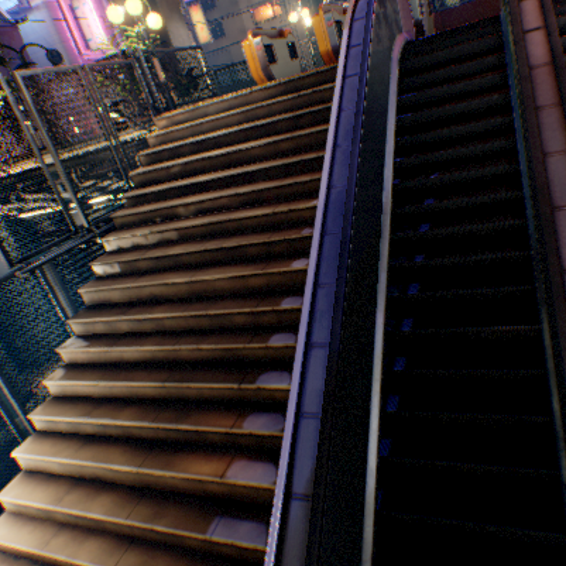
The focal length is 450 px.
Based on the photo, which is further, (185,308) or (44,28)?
(44,28)

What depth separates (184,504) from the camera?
15.2ft

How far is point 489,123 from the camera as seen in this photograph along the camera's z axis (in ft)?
17.4

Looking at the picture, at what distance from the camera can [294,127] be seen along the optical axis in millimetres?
6486

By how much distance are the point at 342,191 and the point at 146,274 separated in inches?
128

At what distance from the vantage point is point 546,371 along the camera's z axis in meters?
3.71

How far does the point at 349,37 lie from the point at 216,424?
491 cm

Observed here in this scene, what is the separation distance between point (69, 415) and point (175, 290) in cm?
189

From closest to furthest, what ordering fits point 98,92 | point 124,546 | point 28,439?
point 124,546 → point 28,439 → point 98,92

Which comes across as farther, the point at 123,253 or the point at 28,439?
the point at 123,253

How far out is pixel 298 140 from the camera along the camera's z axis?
6178mm

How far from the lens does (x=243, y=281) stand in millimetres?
5454

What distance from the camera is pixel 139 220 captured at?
713 cm

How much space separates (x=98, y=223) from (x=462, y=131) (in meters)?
5.53

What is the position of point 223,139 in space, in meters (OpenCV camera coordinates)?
(-0.91, -2.28, 7.04)

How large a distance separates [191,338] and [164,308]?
0.66 m

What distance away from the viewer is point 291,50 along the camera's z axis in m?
11.2

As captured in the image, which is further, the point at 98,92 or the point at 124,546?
the point at 98,92

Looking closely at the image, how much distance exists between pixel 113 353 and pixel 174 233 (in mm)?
1771

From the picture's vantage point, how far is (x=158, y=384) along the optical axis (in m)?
5.29

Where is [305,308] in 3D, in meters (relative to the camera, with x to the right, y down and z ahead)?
(0.21, 0.21, 4.00)

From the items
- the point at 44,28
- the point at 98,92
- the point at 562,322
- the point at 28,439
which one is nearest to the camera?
the point at 562,322

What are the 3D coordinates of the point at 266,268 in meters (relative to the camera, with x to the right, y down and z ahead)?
(-0.18, -0.18, 5.25)
